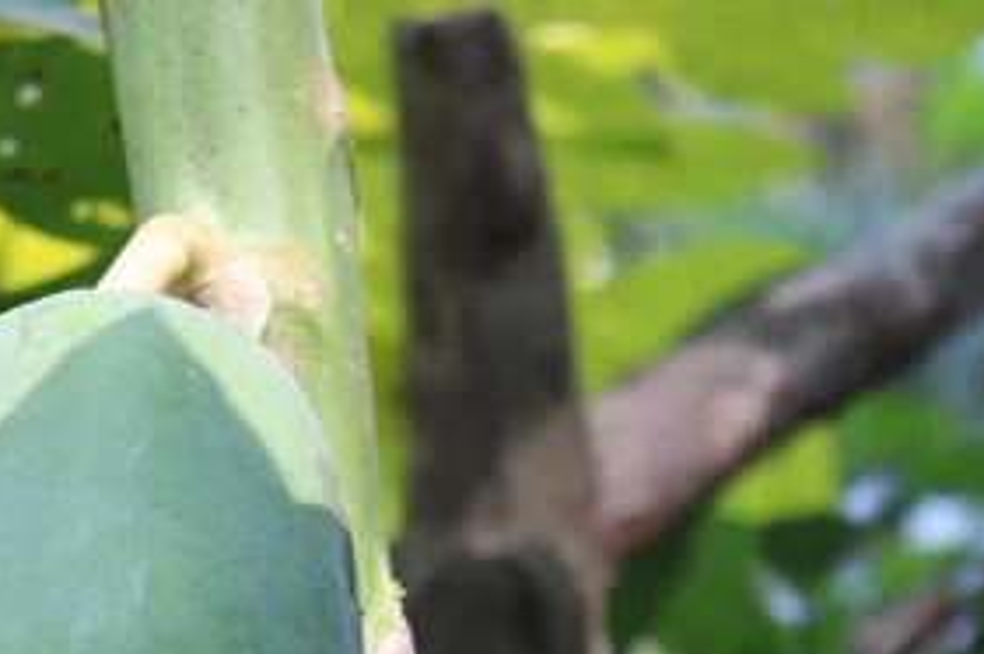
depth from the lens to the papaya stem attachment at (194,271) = 67.6 centimeters
